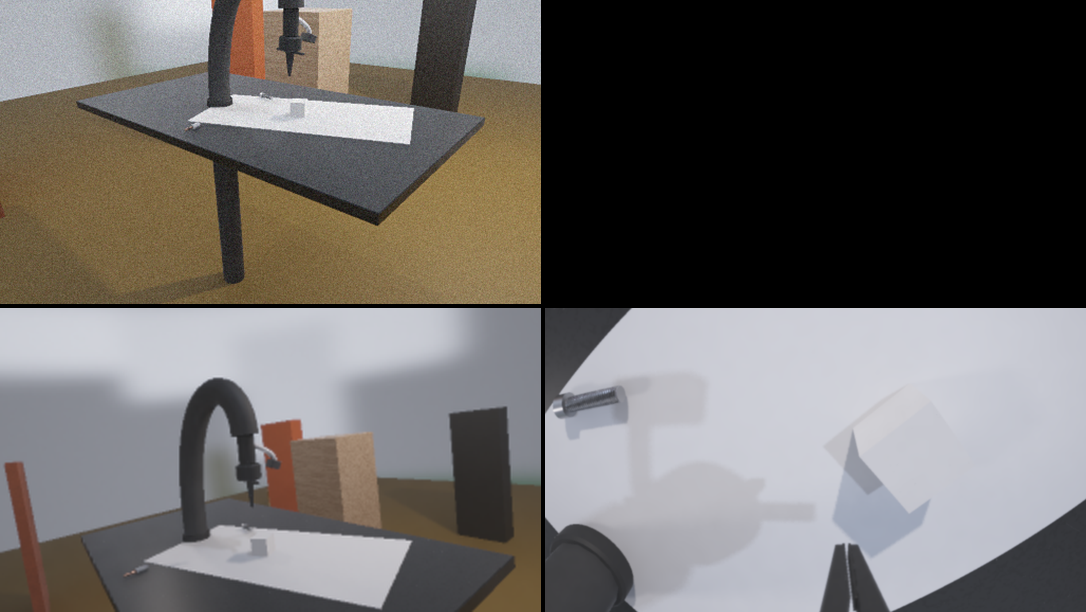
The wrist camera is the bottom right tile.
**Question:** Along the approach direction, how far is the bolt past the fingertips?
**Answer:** Around 0.103 m

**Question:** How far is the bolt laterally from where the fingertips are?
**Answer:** 0.168 m left

